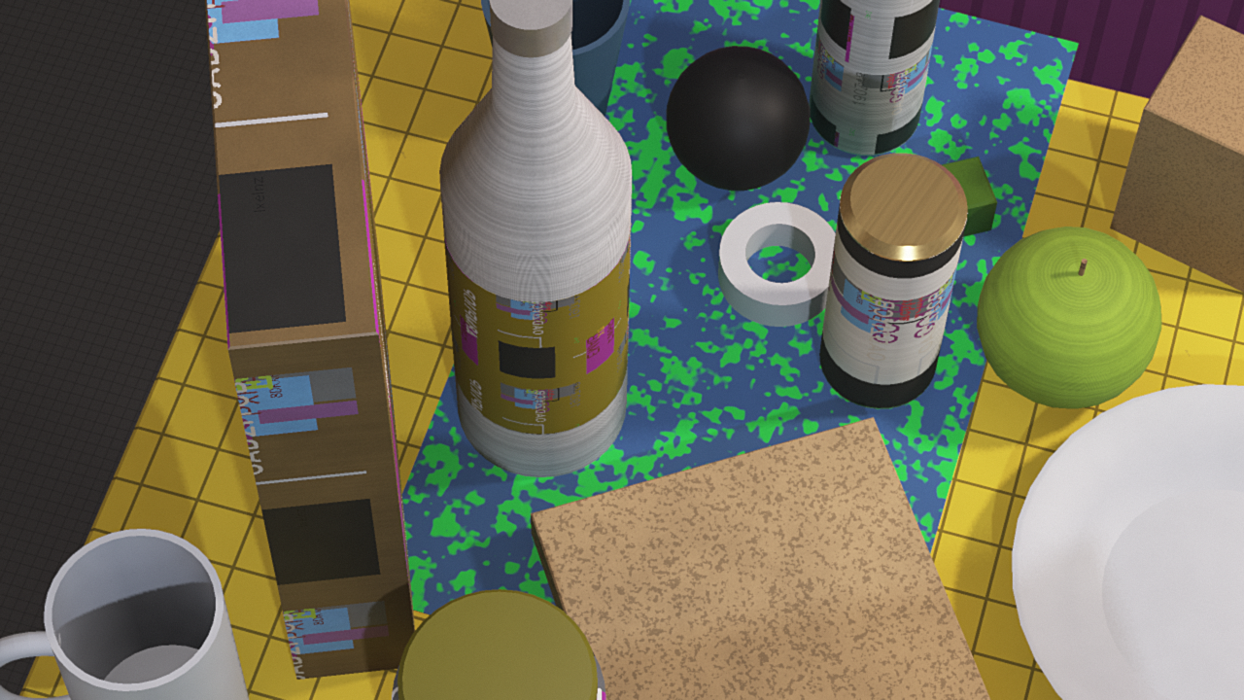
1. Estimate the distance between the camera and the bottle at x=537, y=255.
approx. 1.15 meters
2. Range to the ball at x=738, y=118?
approx. 1.34 meters
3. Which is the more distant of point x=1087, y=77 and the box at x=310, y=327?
point x=1087, y=77
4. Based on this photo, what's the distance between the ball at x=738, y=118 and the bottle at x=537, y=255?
approx. 0.21 meters
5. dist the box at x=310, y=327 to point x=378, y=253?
approx. 0.34 meters
